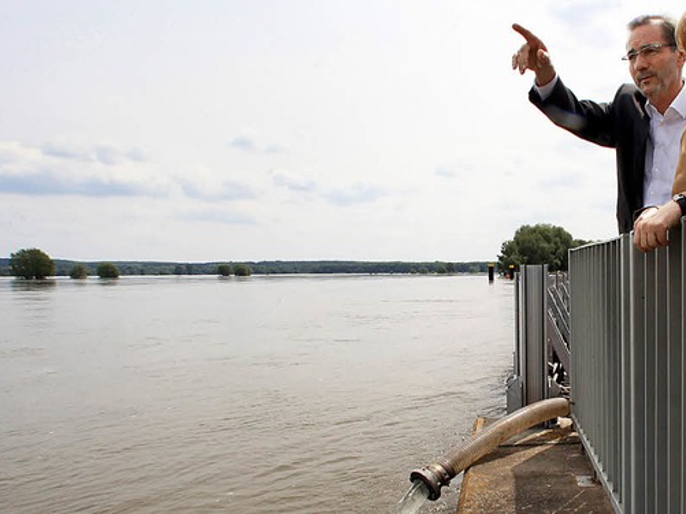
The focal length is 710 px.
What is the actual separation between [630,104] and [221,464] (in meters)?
6.08

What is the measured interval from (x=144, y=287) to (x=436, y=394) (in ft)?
235

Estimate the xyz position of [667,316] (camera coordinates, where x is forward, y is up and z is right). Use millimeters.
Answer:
(2172, -184, 1002)

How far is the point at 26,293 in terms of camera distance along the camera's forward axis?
62113mm

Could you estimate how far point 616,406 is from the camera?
314 cm

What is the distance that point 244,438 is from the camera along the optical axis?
8989 mm

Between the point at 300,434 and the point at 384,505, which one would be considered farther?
the point at 300,434

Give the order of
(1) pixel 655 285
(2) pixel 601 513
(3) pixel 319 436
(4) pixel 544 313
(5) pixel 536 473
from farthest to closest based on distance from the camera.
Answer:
(3) pixel 319 436
(4) pixel 544 313
(5) pixel 536 473
(2) pixel 601 513
(1) pixel 655 285

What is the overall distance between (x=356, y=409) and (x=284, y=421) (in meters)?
1.13

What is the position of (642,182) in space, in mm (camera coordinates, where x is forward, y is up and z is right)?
(3332, 353, 1418)

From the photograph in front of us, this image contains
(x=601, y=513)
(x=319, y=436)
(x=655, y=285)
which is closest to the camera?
(x=655, y=285)

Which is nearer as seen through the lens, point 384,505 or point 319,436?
point 384,505

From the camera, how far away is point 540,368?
580 cm

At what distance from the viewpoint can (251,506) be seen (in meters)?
6.51

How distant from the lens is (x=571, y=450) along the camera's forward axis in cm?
494

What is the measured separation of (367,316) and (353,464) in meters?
22.0

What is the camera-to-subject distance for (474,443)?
4732mm

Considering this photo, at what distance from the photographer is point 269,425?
9622 millimetres

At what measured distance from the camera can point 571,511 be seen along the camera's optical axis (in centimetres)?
382

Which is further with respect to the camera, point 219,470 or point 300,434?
point 300,434

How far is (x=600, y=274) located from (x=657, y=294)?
1.13 metres

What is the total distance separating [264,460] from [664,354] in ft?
20.8

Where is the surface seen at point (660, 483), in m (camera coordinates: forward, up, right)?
(2.31, -0.74, 1.04)
